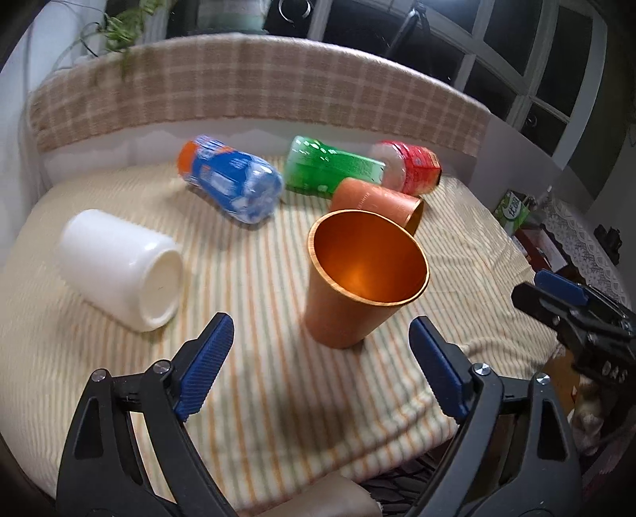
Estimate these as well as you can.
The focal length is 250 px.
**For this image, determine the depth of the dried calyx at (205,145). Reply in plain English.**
This image doesn't seem to have a dried calyx in it.

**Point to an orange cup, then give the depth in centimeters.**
(360,278), 18.4 cm

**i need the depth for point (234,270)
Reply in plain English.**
20.9 cm.

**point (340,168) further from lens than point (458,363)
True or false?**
True

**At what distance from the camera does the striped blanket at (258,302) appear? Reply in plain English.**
Depth: 19.2 cm.

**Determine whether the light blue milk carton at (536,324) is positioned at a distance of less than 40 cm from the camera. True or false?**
The camera can't see the light blue milk carton from here.

